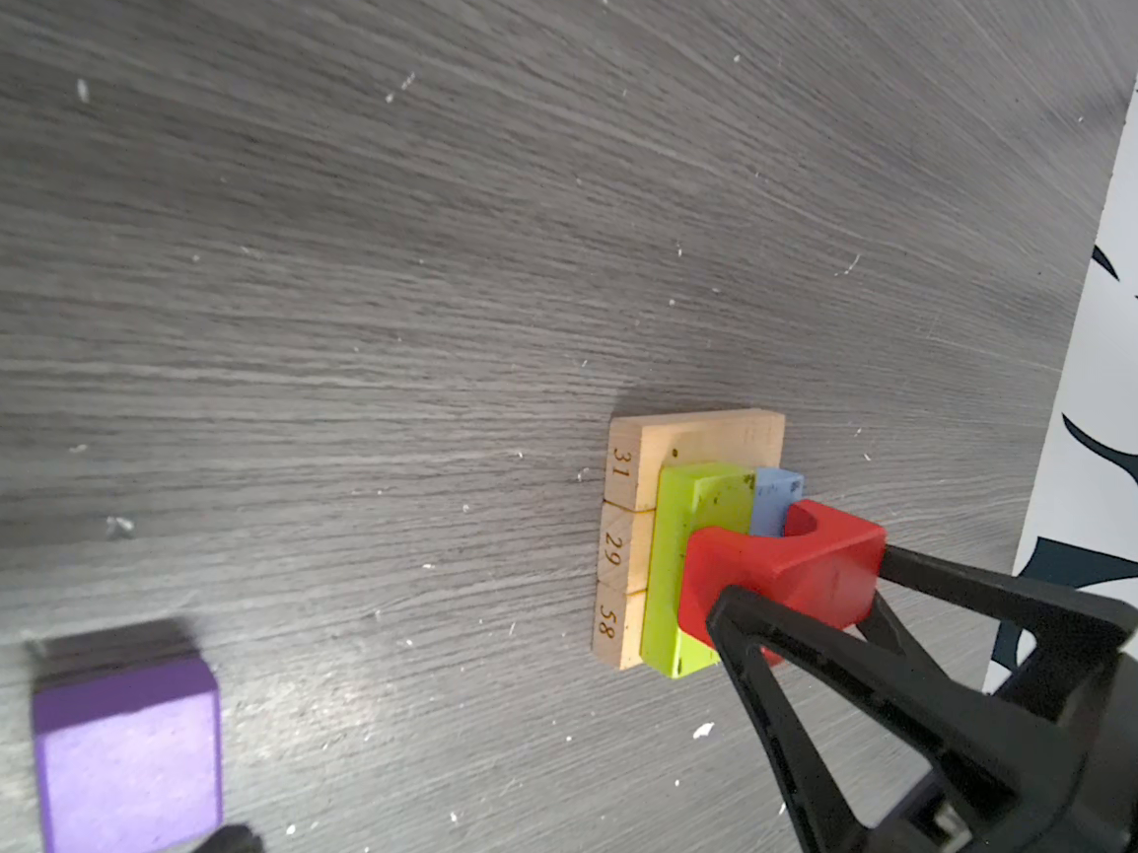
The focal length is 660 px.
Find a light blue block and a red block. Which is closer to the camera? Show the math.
Light blue block: at (779, 486), depth: about 21.6 cm
Red block: at (812, 569), depth: about 17.8 cm
Depths: 17.8 < 21.6
Closer to the camera: red block
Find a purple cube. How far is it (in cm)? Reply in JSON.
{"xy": [128, 757], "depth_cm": 12.0}
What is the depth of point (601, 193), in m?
0.181
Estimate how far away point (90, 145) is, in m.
0.111
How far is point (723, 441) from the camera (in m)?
0.215
